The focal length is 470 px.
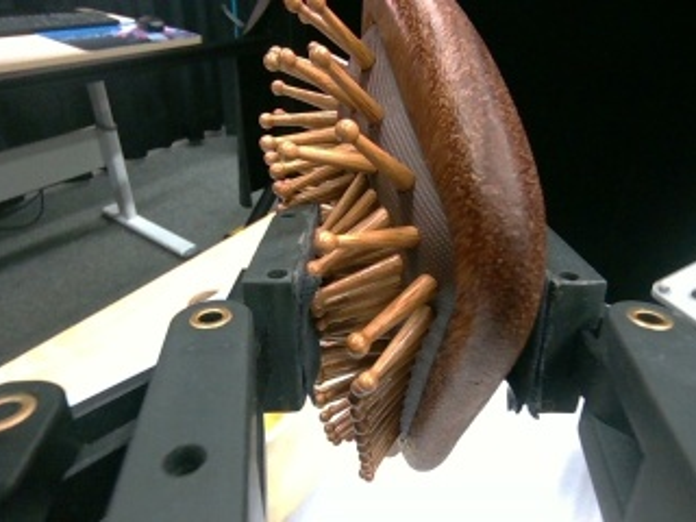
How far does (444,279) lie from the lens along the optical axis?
83 millimetres

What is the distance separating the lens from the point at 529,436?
400mm

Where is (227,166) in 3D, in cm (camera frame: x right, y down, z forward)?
(-60.3, -47.6, 240.2)

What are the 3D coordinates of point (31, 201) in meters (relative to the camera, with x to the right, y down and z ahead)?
(-1.311, -0.249, 2.010)

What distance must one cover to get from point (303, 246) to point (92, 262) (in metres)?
1.816

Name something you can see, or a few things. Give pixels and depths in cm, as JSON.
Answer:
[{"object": "brush", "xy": [464, 218], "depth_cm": 7.4}]

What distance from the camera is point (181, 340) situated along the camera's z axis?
7.1 centimetres

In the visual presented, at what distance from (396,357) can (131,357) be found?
1.443ft

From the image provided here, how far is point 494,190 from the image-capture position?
0.071 m

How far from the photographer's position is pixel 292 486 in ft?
1.035

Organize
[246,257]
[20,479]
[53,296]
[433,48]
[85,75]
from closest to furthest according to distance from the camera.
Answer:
[20,479], [433,48], [246,257], [85,75], [53,296]

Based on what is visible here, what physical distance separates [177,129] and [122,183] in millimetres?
733

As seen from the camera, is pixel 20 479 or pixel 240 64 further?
pixel 240 64

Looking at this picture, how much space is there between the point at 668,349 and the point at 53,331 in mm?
1618

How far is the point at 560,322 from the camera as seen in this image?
83 mm

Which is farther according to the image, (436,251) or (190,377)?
(436,251)

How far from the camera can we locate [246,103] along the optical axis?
141.0cm

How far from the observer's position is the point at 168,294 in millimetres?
560
